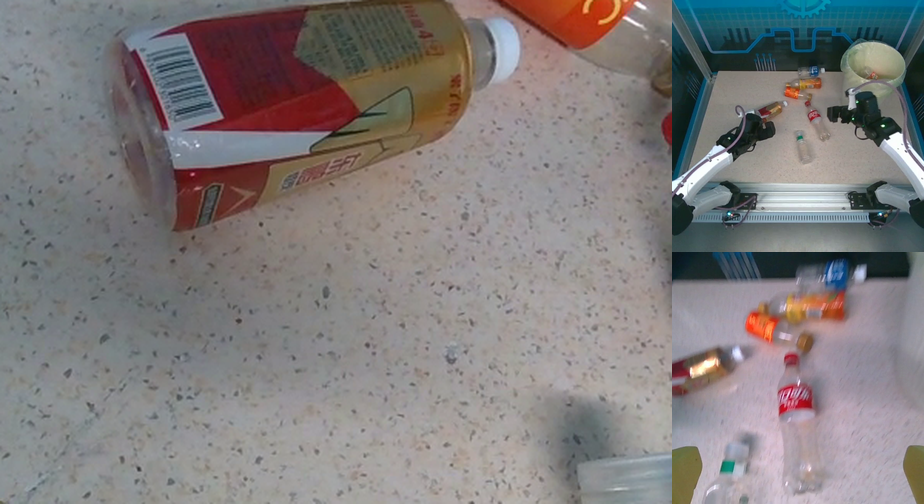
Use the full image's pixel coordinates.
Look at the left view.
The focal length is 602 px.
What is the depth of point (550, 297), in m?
0.296
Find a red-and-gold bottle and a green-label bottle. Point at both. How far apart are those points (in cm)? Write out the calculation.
Red-and-gold bottle: at (303, 99), depth: about 21.4 cm
Green-label bottle: at (637, 491), depth: about 23.2 cm
Gap in the image plane: about 19.5 cm
Depth gap = 23.2 - 21.4 = 1.8 cm
Straight-line distance = sqrt(gap in the image plane^2 + depth gap^2) = sqrt(19.5^2 + 1.8^2) = 19.6 cm
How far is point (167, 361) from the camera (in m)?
0.240
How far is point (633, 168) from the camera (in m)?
0.334
